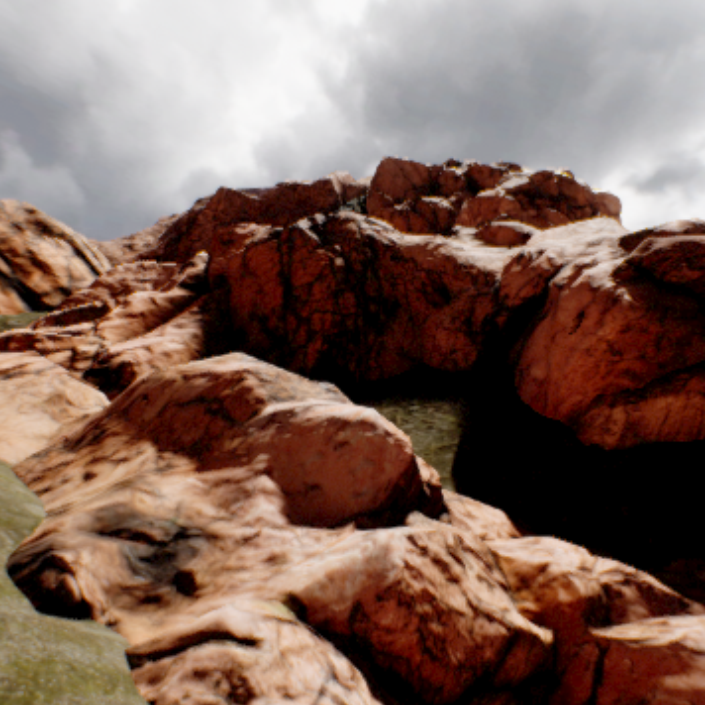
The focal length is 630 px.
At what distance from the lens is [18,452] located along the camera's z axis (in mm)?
21819

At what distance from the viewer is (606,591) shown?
1662 centimetres

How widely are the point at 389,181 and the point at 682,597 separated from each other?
64.8 meters

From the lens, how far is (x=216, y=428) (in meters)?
18.7

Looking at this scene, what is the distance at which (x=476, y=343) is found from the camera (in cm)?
3610

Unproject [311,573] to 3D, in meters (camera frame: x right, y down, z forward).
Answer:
(-0.80, 4.65, 13.41)

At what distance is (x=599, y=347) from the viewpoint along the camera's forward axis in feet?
87.2

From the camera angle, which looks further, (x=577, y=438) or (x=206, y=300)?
(x=206, y=300)

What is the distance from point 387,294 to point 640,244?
53.9ft

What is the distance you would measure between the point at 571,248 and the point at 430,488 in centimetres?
1998

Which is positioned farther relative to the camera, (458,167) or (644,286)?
(458,167)

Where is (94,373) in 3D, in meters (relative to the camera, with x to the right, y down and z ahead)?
(-12.82, 1.03, 32.73)

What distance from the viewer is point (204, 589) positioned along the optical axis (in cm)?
1370

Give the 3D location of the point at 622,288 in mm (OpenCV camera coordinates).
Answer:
(11992, -2848, 27205)

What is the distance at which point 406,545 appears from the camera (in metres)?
13.9

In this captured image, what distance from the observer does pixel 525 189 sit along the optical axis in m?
63.1

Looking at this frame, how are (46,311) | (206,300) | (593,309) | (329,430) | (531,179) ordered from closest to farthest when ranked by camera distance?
(329,430) → (593,309) → (206,300) → (46,311) → (531,179)

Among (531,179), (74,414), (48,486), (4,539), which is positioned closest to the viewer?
(4,539)

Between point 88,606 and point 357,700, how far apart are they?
17.6 feet

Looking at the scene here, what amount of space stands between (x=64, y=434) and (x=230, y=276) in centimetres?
2056

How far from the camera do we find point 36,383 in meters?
26.9

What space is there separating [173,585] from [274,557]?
7.14 feet

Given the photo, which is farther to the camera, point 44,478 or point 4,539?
point 44,478
